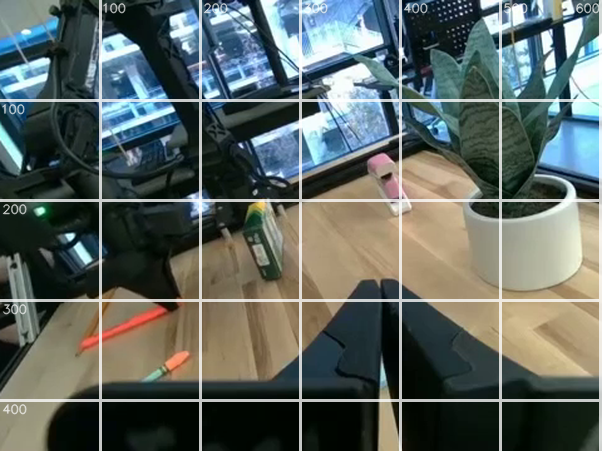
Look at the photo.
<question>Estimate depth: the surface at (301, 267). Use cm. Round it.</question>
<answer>54 centimeters, roughly.</answer>
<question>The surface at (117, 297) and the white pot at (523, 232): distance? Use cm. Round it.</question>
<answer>~60 centimeters</answer>
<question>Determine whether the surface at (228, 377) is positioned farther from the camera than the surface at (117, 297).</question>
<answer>No.</answer>
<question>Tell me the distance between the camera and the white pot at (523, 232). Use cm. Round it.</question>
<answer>Around 32 centimeters.</answer>
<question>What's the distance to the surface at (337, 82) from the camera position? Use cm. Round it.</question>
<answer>Somewhere near 366 centimeters.</answer>
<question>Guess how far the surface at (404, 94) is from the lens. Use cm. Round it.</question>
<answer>Roughly 34 centimeters.</answer>
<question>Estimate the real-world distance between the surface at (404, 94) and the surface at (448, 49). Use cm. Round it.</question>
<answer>My estimate is 218 centimeters.</answer>
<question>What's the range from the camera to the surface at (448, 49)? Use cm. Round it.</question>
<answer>220 centimeters or so.</answer>
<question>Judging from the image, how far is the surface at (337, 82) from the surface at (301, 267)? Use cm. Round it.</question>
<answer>Looks like 342 centimeters.</answer>
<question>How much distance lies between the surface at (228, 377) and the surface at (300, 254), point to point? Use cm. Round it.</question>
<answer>Best guess: 22 centimeters.</answer>
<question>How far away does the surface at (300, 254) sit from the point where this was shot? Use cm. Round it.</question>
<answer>Maybe 57 centimeters.</answer>
